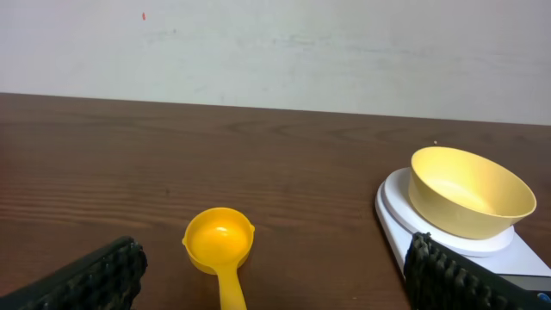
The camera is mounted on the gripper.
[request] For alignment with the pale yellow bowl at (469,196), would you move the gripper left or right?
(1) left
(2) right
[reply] 2
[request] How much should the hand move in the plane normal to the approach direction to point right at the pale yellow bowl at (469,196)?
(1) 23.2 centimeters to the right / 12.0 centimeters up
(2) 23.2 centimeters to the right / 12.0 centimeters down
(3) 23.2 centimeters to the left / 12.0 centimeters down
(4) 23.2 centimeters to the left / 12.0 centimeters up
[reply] 2
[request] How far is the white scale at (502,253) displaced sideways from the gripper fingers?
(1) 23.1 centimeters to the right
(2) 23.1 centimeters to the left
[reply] 1
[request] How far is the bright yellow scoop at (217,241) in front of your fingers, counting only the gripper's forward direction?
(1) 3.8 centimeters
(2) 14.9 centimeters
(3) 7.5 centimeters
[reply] 2
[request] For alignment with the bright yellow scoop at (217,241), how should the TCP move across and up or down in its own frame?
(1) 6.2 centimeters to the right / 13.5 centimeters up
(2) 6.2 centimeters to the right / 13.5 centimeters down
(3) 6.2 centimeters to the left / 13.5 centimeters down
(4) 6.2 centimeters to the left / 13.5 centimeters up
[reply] 3
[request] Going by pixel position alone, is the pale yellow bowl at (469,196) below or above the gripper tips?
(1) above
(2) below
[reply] 1
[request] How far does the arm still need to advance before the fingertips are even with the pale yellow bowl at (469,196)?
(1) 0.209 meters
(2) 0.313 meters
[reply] 1
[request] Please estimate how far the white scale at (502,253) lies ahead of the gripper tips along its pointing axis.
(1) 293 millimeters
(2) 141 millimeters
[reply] 2
